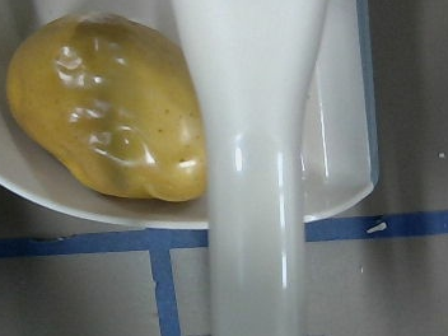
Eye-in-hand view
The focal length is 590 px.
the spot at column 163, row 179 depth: 222 mm
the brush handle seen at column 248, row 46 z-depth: 129 mm
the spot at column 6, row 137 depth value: 233 mm
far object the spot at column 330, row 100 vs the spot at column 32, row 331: the spot at column 32, row 331
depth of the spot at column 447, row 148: 239 mm
